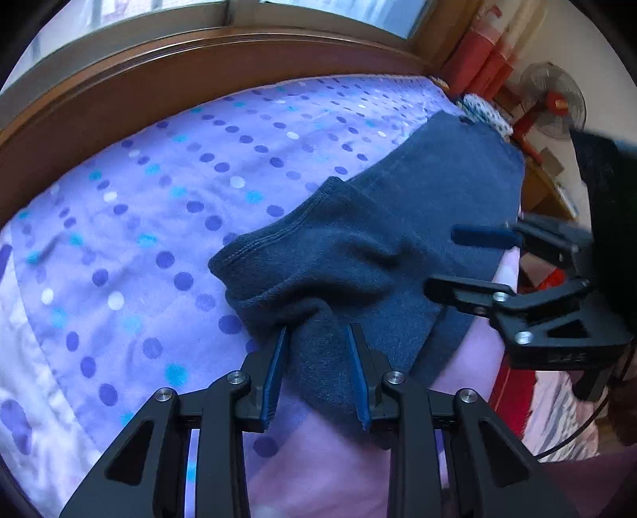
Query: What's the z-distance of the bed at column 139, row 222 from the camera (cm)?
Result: about 13.6 cm
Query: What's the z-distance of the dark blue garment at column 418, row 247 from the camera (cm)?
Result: about 15.8 cm
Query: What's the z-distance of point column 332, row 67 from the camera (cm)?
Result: about 32.5 cm
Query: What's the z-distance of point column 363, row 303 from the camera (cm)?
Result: about 13.9 cm
